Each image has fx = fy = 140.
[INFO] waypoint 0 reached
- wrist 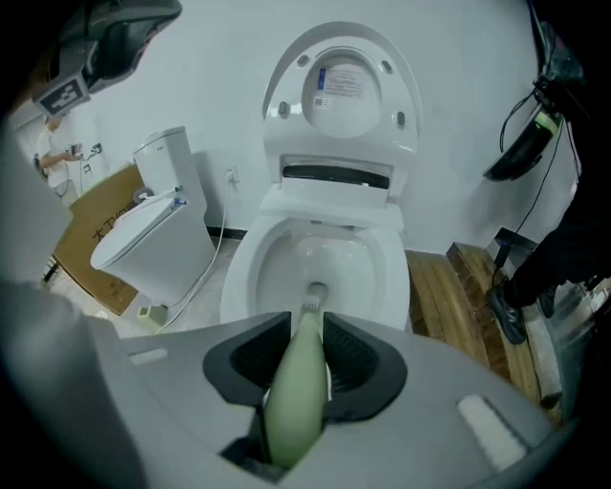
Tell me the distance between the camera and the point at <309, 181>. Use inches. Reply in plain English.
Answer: The depth is 14.4 inches.
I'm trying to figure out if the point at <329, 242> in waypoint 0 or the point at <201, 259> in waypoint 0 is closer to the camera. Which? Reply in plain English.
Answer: The point at <329, 242> in waypoint 0, by the look of it.
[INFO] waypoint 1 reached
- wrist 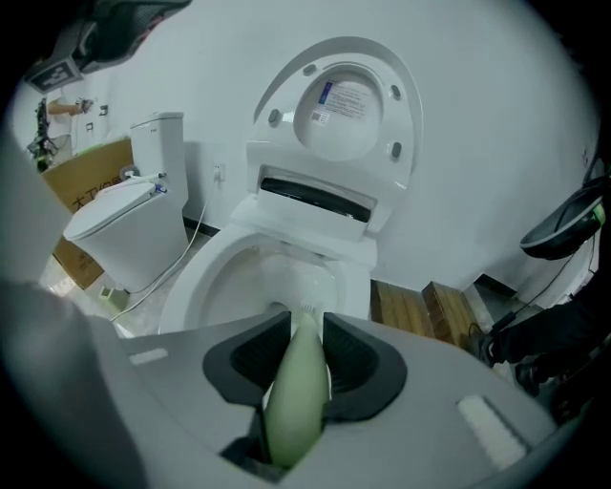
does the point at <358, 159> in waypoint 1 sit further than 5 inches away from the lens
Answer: Yes.
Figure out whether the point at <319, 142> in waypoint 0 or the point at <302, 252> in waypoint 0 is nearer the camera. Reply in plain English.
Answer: That would be the point at <319, 142> in waypoint 0.
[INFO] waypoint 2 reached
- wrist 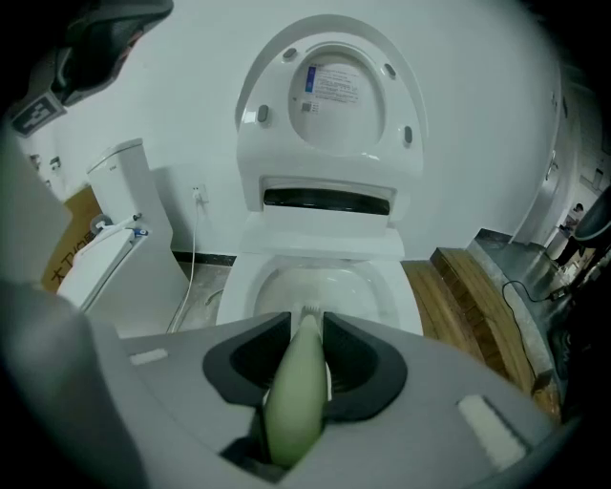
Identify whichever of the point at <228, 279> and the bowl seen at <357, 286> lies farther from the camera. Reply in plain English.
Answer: The bowl seen at <357, 286> is the more distant one.
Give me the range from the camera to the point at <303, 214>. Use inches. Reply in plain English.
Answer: Looks like 12.0 inches.
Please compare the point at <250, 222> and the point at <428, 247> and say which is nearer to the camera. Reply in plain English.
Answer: Pretty sure it's the point at <250, 222>.
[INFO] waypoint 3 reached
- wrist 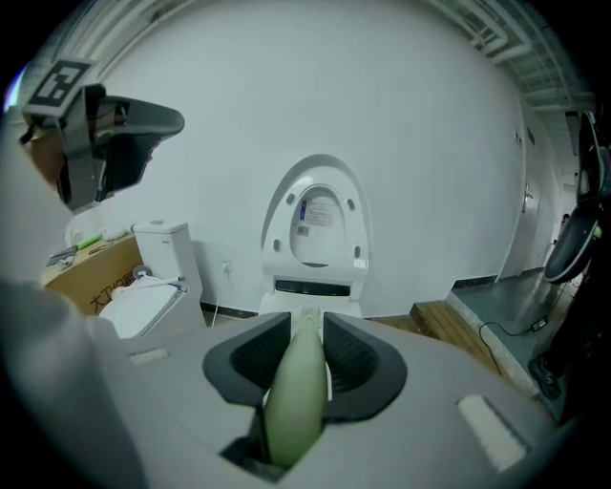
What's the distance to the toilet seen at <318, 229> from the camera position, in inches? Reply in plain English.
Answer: Approximately 22.8 inches.
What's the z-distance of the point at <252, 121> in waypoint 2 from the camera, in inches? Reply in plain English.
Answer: That's 8.5 inches.
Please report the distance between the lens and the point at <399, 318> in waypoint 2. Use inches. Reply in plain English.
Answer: About 8.8 inches from the camera.
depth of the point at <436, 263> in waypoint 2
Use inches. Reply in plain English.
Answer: Approximately 27.9 inches.
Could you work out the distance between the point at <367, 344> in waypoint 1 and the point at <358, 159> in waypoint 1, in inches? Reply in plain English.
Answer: About 12.9 inches apart.
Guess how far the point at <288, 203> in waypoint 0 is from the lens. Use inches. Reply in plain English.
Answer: I'd estimate 15.5 inches.
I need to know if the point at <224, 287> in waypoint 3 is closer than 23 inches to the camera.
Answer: No.
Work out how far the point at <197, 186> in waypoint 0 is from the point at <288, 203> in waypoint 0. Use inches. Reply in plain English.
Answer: I get 20.5 inches.
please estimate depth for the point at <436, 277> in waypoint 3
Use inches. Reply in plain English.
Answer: The camera is 30.7 inches from the point at <436, 277> in waypoint 3.
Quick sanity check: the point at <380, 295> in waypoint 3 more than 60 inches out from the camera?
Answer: No.
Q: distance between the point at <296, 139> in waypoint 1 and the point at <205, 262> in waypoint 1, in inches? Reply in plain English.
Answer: roughly 13.0 inches
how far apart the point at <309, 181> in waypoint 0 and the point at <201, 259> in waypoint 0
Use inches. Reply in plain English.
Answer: I'd say 27.6 inches.
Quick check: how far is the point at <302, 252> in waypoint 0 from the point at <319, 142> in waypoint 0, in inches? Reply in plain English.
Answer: I get 13.1 inches.
